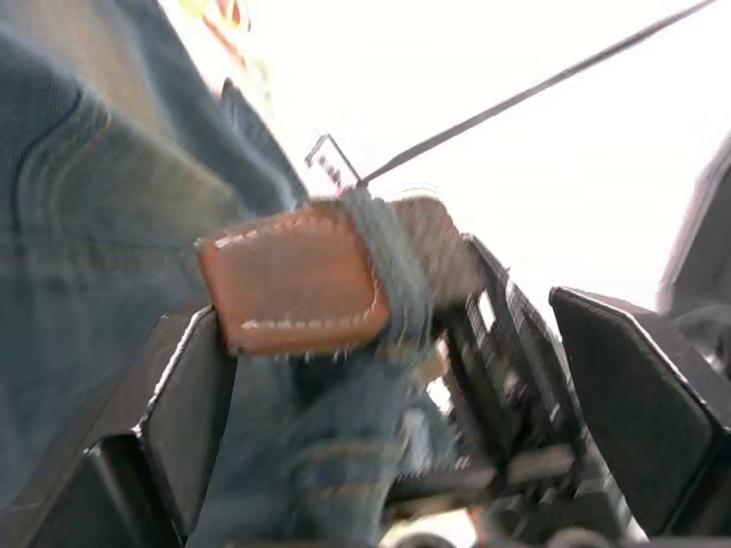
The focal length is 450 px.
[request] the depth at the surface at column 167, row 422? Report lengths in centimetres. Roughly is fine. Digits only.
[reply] 6
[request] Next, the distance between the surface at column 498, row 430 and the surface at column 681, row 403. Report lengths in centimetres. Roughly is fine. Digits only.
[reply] 8
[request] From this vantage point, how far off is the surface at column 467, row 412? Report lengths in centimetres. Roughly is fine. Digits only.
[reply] 14
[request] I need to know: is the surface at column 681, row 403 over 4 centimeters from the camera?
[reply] Yes.
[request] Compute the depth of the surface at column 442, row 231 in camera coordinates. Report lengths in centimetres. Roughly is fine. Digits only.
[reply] 12
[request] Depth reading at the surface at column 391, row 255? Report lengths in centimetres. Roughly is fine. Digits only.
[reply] 10
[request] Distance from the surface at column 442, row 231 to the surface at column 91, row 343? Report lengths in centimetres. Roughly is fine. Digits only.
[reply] 10
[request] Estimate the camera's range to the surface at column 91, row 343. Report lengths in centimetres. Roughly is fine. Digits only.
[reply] 12
